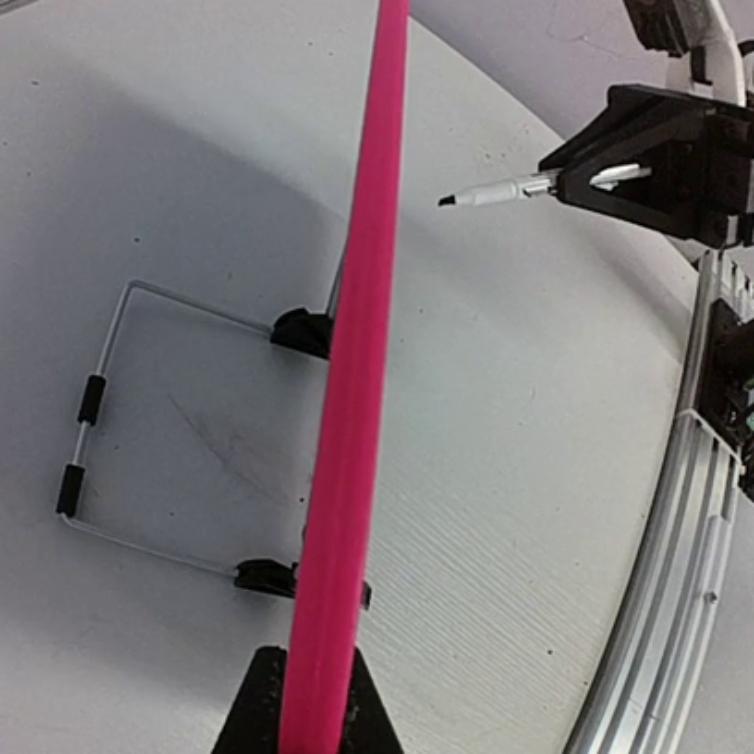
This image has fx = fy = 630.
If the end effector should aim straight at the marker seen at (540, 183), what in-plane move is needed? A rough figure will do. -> Adjust 96 mm to the right and 43 mm up.
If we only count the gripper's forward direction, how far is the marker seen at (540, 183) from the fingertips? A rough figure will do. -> 194 mm more.
